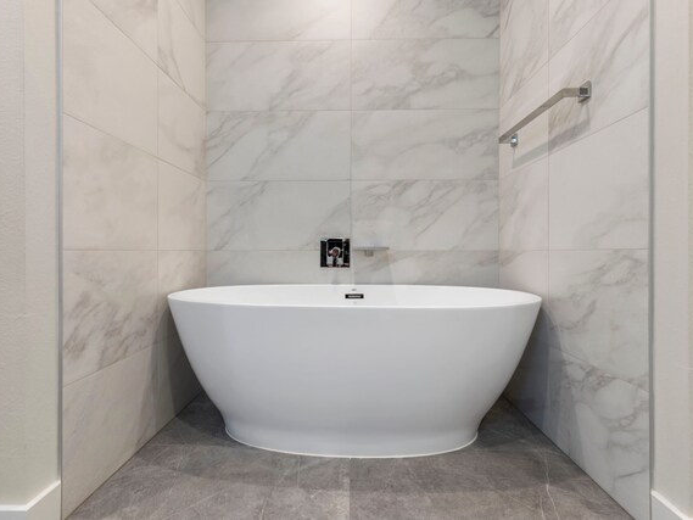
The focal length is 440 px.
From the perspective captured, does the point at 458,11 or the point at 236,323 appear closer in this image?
the point at 236,323

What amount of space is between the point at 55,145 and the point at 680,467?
5.23 feet

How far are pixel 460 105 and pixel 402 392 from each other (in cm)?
146

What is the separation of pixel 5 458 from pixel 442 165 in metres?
1.91

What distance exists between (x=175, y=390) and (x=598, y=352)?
151cm

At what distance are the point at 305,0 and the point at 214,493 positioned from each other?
209cm

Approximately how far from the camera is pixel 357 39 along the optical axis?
2.11m

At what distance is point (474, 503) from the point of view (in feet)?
3.76

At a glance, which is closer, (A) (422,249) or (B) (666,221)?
(B) (666,221)

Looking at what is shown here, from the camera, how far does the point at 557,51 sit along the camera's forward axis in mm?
1534

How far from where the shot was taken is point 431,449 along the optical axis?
1.41 meters

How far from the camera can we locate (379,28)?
83.0 inches

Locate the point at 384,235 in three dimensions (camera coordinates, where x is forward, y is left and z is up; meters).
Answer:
(2.14, -0.18, 0.12)

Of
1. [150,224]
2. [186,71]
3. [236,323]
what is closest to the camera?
[236,323]

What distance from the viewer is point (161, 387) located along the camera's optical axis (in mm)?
1629

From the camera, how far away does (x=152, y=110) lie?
156 centimetres

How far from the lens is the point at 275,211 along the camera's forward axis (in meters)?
2.13

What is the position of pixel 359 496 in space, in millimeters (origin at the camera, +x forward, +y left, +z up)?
(1170, -35, -626)

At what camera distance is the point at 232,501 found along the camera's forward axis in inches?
44.9

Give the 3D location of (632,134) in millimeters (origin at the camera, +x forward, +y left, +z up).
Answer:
(1103, -705, 309)

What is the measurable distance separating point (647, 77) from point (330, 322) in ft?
3.22

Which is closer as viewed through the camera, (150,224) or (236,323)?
(236,323)

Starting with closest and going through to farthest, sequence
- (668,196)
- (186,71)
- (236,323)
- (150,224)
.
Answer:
(668,196) → (236,323) → (150,224) → (186,71)
